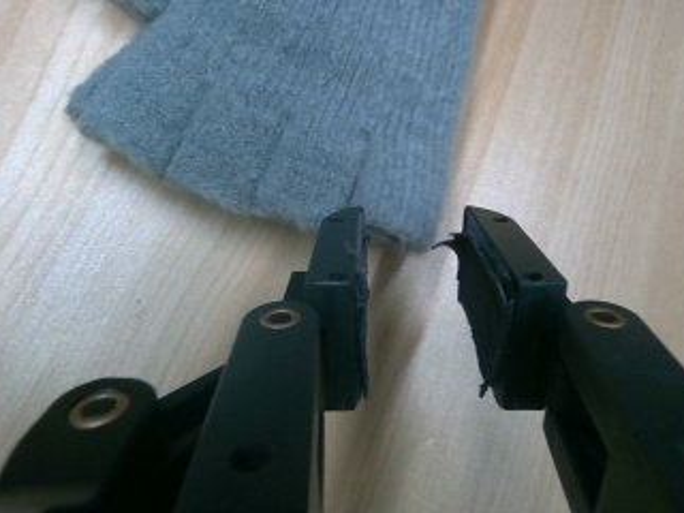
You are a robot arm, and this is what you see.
Pixel [180, 325] is it farther from camera than pixel [347, 33]? -> No.
Give the depth of the grey glove at [296, 118] relative to the camera. Give it in mm. Answer in a sentence. -> It's 135 mm away.
Along the viewing direction, how far away is pixel [405, 362] (mm)? Tell me briefly. -> 122 mm from the camera.
Distance of pixel [122, 263] from camera < 70 mm? -> No.
Camera distance of pixel [272, 334] (mm)? Answer in a sentence. -> Pixel [272, 334] sits about 71 mm away.
How far does pixel [276, 120] lie from the point of view of this shot (mm)? Tell me briefly. -> About 134 mm from the camera.
Tell me the distance between pixel [405, 362] and the grey glove at [296, 118]. Give it in mm. Tell me briefly. -> 75 mm
